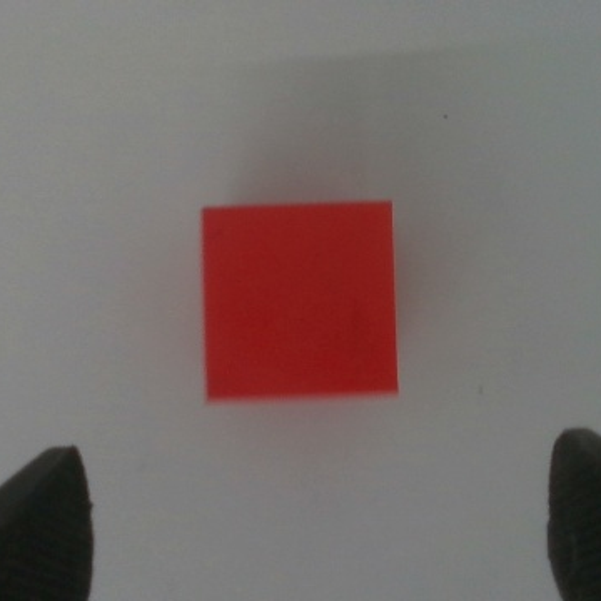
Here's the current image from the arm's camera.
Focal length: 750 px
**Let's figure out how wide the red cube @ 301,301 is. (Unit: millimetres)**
roughly 49 millimetres

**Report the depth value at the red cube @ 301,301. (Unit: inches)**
It's roughly 7.6 inches from the lens.

